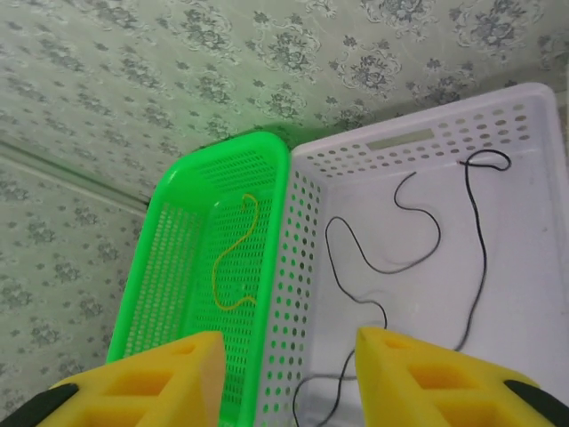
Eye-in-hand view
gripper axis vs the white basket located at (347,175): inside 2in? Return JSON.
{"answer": false}
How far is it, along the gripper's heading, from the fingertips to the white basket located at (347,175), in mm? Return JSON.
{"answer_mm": 340}
